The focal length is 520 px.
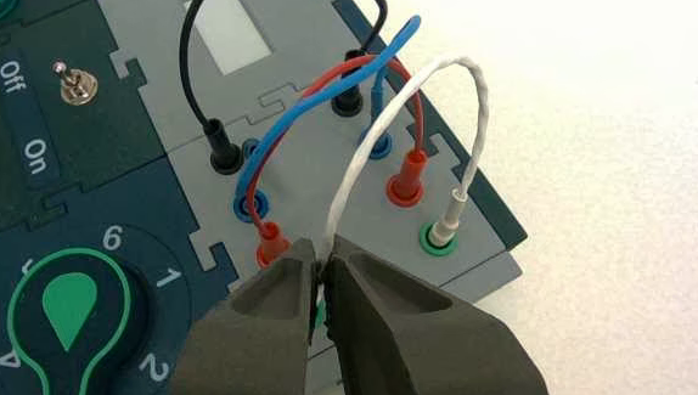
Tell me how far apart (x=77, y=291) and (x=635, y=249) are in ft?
0.91

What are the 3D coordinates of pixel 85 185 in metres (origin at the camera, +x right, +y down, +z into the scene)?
(-0.108, -0.005, 0.201)

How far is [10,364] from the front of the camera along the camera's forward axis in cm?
17.5

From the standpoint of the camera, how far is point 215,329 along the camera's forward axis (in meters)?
0.08

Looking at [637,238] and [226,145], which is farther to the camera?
[637,238]

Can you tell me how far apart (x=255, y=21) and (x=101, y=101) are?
0.08m

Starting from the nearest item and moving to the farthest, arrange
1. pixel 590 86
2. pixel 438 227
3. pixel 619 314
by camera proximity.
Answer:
1. pixel 438 227
2. pixel 619 314
3. pixel 590 86

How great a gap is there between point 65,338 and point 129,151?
0.263ft

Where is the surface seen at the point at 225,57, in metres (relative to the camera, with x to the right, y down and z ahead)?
(-0.056, -0.064, 0.227)

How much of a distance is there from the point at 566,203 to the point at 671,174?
0.07m

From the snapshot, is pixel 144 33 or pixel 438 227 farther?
pixel 144 33

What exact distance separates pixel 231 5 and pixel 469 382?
0.702ft

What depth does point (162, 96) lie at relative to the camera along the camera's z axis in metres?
0.22

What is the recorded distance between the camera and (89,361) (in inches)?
6.27

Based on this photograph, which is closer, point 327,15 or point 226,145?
point 226,145

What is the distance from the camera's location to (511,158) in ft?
1.03

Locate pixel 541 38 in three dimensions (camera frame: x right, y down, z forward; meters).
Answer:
(0.124, -0.104, 0.345)

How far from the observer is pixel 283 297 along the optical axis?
97 mm

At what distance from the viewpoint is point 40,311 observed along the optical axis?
0.535 ft

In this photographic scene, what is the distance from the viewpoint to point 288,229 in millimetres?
199

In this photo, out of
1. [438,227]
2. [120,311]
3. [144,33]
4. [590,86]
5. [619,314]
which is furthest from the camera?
[590,86]

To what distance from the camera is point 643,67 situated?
34.1cm

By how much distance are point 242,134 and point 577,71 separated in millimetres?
231
